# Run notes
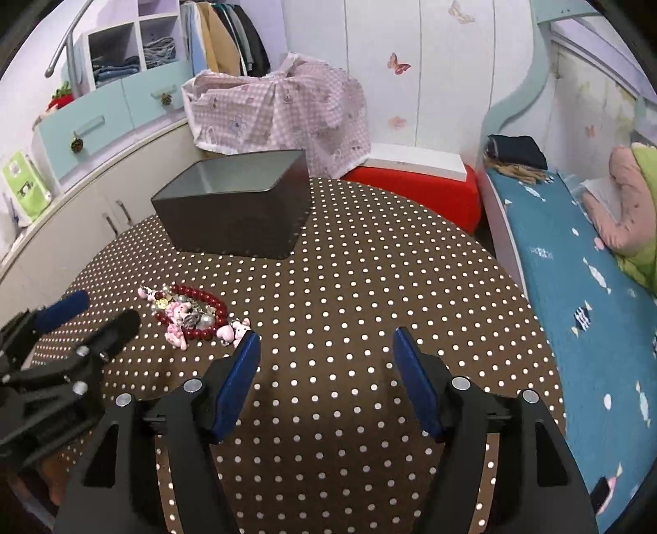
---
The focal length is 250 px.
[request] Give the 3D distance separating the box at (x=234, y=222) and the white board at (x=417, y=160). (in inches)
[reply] Roughly 47.2 inches
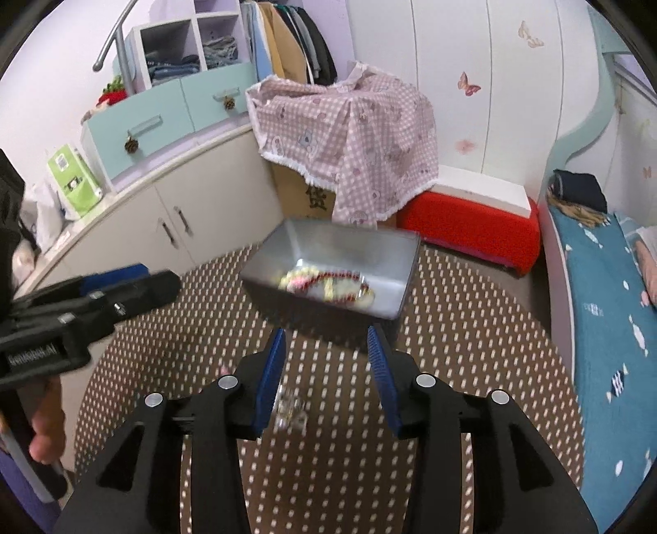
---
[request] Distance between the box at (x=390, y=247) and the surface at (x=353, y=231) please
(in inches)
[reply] Roughly 1.5 inches
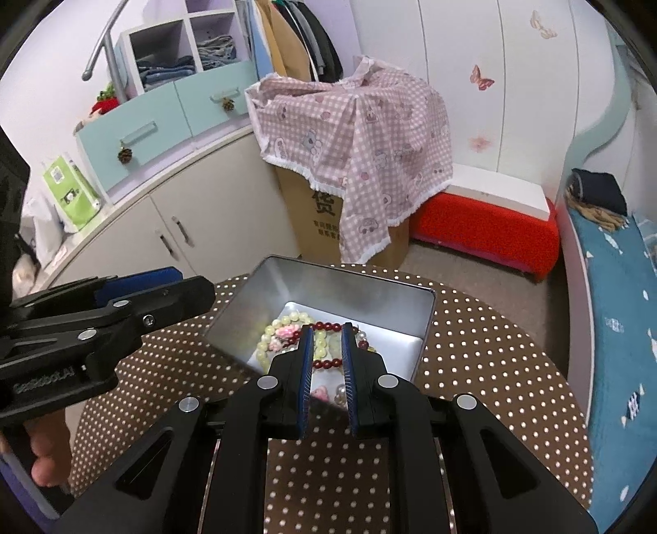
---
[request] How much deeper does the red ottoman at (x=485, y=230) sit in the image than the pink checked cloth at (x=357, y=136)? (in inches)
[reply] Roughly 14.3 inches
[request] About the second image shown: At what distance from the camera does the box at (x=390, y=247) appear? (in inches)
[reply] Roughly 9.4 inches
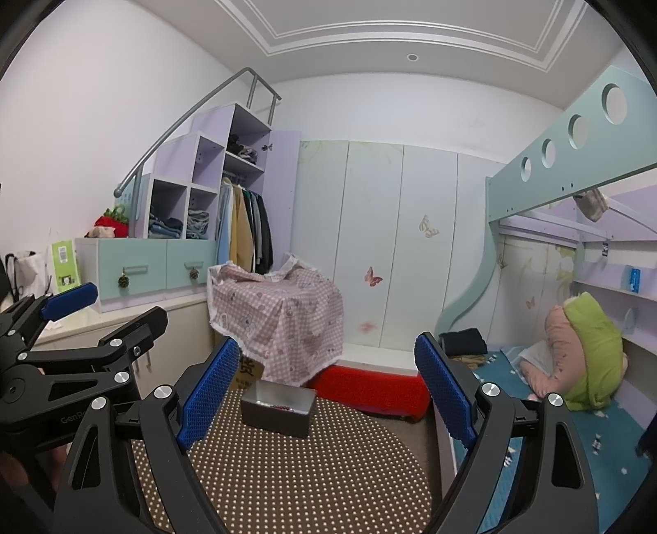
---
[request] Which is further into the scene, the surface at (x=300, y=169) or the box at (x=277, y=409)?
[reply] The surface at (x=300, y=169)
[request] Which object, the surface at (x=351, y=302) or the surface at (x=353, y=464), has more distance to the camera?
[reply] The surface at (x=351, y=302)
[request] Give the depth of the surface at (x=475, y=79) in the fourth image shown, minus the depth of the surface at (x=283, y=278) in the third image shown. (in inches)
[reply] 44.5 inches
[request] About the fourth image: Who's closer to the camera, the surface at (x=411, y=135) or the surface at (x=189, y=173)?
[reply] The surface at (x=189, y=173)
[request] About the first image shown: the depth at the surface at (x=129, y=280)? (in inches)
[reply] Roughly 8.9 inches
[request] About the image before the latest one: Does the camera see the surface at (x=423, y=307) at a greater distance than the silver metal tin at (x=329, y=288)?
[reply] No
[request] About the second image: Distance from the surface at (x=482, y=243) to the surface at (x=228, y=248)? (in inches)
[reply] Roughly 47.0 inches
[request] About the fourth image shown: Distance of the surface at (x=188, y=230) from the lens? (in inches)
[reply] Roughly 48.5 inches
